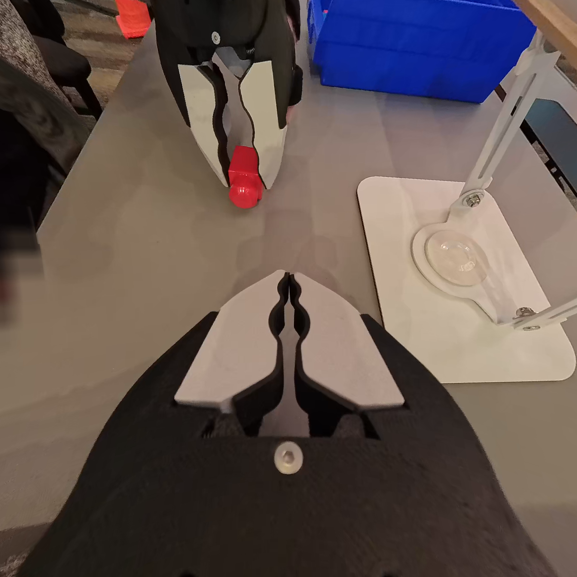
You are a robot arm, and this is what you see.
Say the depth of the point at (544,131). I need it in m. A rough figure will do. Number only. 0.37
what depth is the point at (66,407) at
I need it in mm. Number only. 159
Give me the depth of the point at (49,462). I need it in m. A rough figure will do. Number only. 0.15
